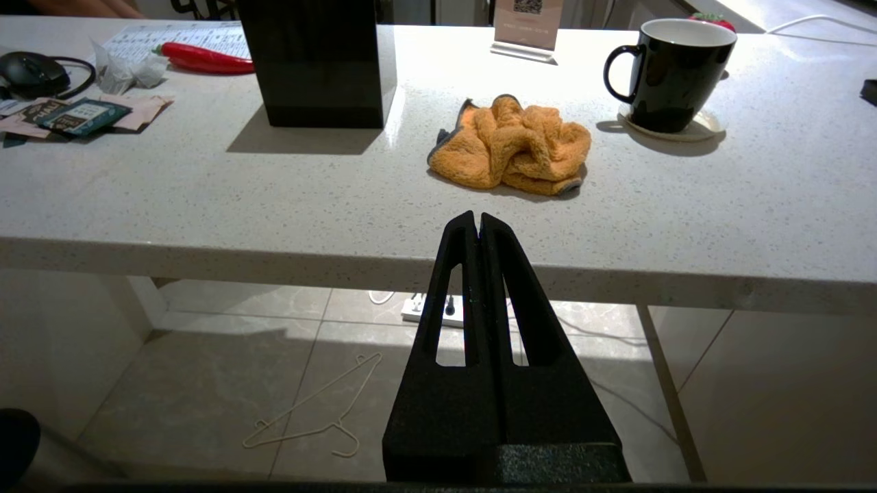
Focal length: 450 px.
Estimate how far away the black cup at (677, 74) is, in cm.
46.8
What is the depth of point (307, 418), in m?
1.17
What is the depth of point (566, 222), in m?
0.39
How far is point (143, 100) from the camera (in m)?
0.55
